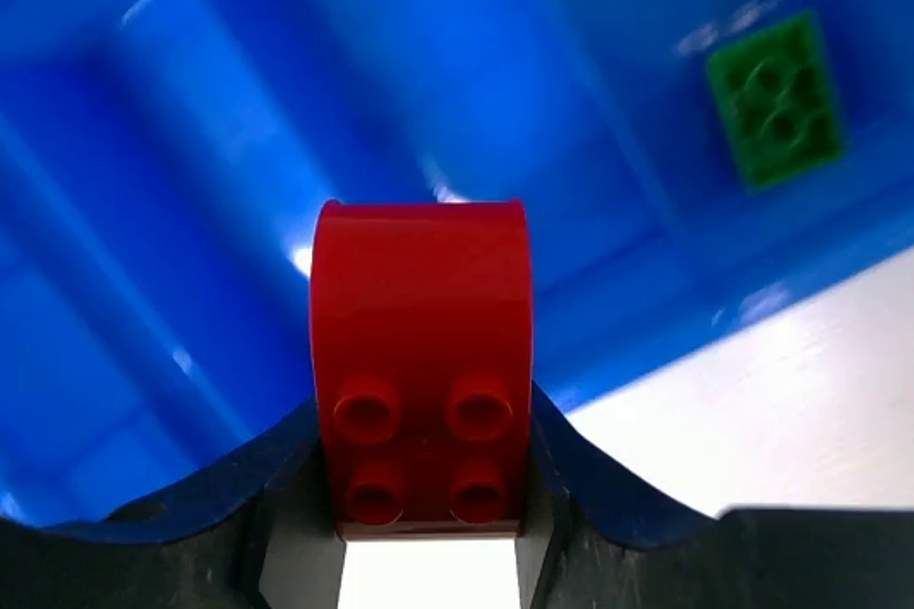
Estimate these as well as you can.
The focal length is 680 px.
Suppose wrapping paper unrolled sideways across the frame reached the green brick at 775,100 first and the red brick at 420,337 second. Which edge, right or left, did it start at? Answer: right
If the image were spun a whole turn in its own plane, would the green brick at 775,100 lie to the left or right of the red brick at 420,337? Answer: right
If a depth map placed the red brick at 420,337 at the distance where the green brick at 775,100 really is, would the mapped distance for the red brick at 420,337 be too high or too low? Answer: too high
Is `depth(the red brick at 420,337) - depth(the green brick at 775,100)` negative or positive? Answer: negative
